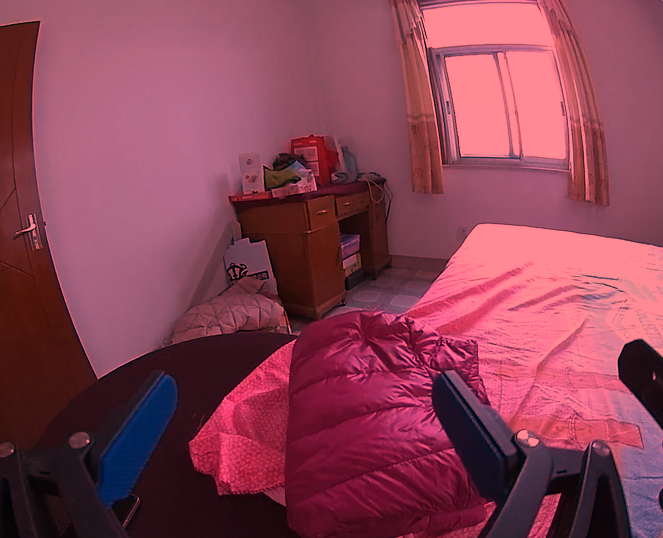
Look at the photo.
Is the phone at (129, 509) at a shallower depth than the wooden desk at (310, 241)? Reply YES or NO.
YES.
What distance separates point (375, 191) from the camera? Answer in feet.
About 7.8 feet.
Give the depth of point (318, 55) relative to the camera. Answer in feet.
About 8.0 feet.
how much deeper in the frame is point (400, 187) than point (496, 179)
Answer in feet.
About 1.5 feet.
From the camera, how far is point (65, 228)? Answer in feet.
About 3.3 feet.
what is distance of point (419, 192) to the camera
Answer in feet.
About 7.4 feet.
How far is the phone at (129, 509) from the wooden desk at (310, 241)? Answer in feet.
About 5.3 feet.
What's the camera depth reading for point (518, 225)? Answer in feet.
About 6.5 feet.
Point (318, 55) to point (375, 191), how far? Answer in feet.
About 4.9 feet.
